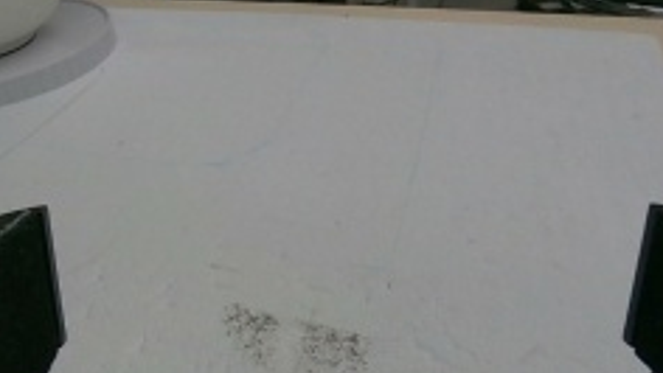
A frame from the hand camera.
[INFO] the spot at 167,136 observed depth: 12.2 inches
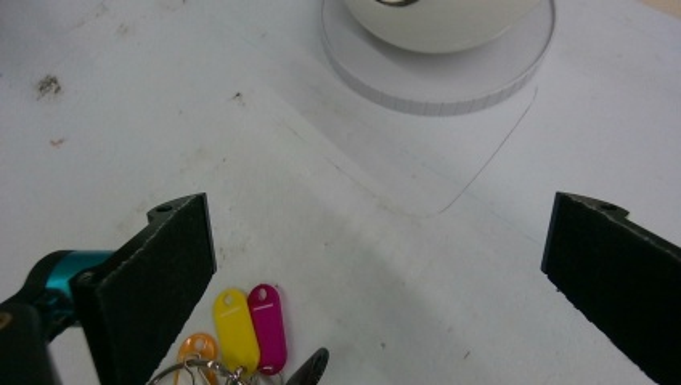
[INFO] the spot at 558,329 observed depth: 7.3 inches
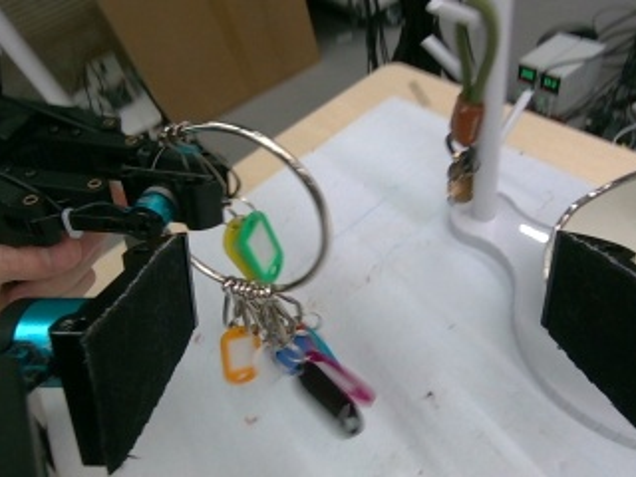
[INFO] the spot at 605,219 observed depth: 11.1 inches
